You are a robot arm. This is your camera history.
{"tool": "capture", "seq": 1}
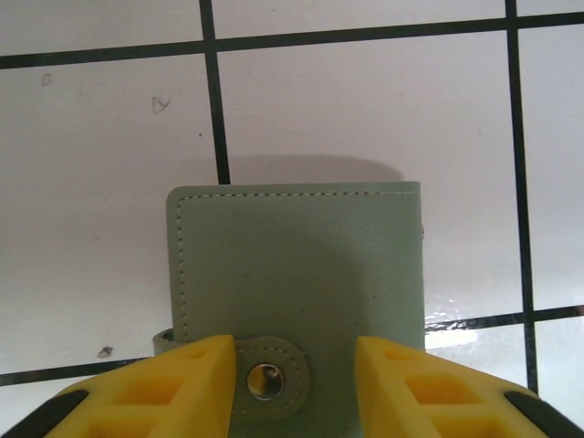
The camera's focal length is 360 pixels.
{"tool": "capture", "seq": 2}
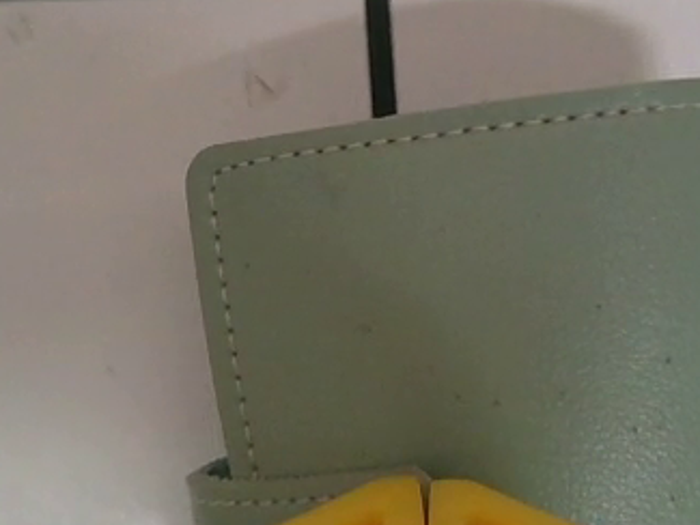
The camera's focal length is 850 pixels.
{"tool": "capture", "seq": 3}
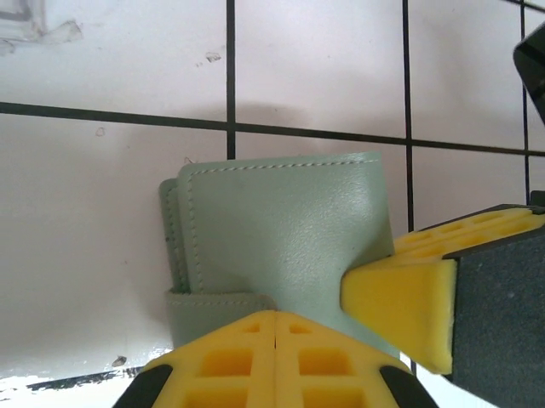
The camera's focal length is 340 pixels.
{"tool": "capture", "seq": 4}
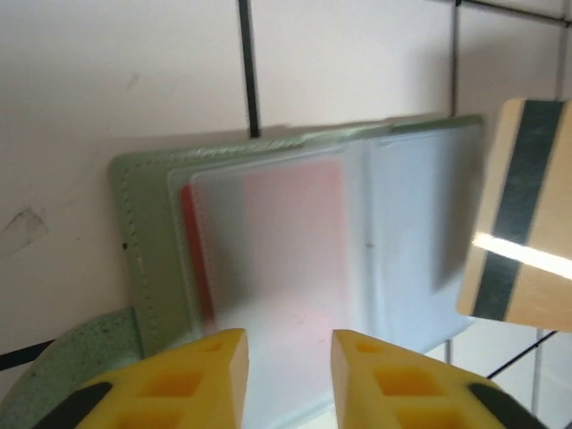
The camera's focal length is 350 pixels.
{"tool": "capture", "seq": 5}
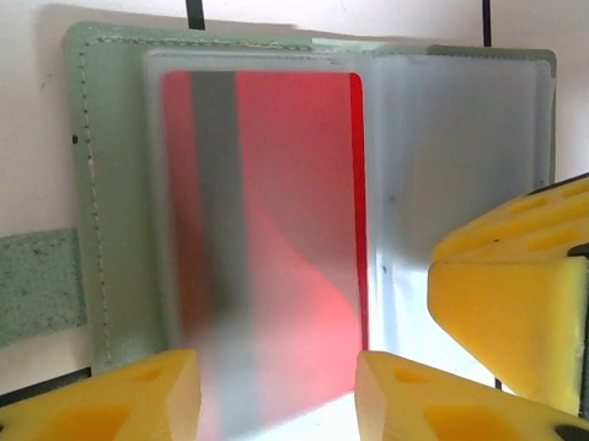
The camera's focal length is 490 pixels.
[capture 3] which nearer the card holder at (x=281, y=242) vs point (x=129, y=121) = card holder at (x=281, y=242)
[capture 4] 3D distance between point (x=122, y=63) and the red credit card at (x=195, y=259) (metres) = 0.054
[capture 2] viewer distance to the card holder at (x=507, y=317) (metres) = 0.104
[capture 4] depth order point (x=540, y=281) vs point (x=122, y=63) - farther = point (x=540, y=281)
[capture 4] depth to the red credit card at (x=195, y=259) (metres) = 0.100
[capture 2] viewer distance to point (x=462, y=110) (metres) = 0.105
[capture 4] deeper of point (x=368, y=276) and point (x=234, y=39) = point (x=368, y=276)
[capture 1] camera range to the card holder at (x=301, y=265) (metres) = 0.095
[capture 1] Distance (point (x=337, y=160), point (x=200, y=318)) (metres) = 0.064
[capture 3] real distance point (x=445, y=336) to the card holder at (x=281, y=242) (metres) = 0.054
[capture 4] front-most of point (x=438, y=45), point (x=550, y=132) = point (x=550, y=132)
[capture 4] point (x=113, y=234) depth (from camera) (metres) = 0.092
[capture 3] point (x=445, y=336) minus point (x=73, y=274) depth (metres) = -0.032
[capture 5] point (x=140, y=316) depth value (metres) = 0.109
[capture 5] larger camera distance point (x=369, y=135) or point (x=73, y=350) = point (x=369, y=135)
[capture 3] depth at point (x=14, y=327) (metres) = 0.117
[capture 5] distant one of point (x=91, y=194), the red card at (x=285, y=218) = red card at (x=285, y=218)
